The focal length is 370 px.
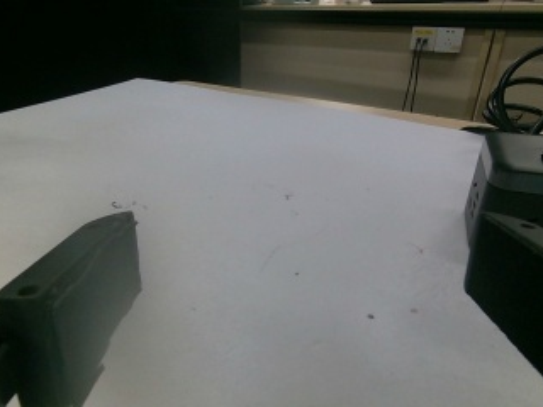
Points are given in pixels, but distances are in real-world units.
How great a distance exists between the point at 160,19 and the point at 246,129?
891 millimetres

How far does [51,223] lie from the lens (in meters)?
0.26

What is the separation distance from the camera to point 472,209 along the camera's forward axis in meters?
0.23

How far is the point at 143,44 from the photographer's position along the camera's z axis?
42.44 inches

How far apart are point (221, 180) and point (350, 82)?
1387 mm

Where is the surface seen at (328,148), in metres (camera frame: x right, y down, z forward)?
(0.056, -0.054, 0.364)

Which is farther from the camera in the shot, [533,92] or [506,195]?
[533,92]

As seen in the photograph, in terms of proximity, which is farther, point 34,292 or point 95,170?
point 95,170

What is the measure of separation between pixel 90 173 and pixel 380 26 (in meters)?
1.38

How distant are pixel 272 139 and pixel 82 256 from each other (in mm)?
327

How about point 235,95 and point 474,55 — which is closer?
point 235,95

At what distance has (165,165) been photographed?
0.34 metres

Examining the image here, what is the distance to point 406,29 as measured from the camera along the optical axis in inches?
53.46

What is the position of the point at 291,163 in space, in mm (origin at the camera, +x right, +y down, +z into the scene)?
(17, -36, 335)

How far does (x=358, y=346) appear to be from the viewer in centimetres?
16.3

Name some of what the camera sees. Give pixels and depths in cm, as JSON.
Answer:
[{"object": "wall socket", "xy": [436, 39], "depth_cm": 131.5}]

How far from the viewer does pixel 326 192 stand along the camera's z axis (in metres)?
0.29

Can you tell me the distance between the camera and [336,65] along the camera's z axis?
1.55 metres
